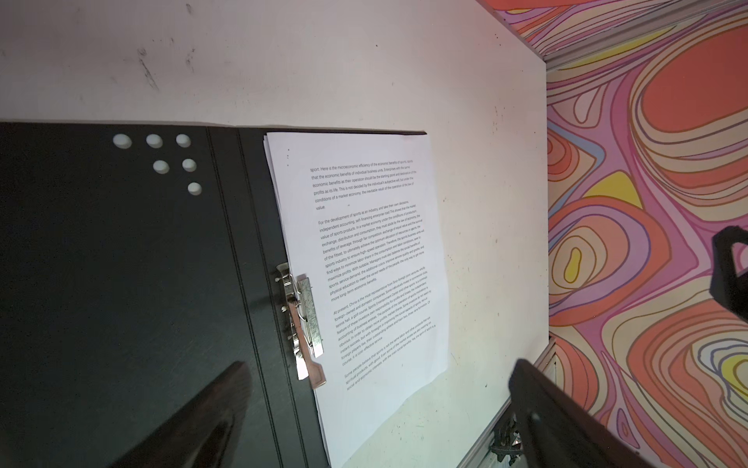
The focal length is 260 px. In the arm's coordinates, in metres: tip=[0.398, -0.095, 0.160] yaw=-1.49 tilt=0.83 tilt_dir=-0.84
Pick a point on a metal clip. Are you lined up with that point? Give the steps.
Metal clip: at (305, 337)
Where the gripper would land if lowered vertically: (248, 301)
Offset right in the image ≈ 0.045 m
Offset up in the image ≈ -0.036 m
Image right, in the arm's axes = (cos(yaw), sin(yaw)) = (cos(-1.49), sin(-1.49)) = (0.081, -0.997)
Image up, in the arm's axes = (-sin(yaw), cos(yaw)) = (0.997, 0.081)
Move = offset right × image right + offset up × image up = 0.045 × (0.081, -0.997) + (-0.036) × (0.997, 0.081) = (-0.032, -0.048) m
Target = tip + move = (0.398, -0.095) + (-0.032, -0.048) = (0.366, -0.143) m
Length of the move = √((-0.032)² + (-0.048)²) = 0.058 m
Lined up (within 0.02 m)? 0.058 ≥ 0.02, so no
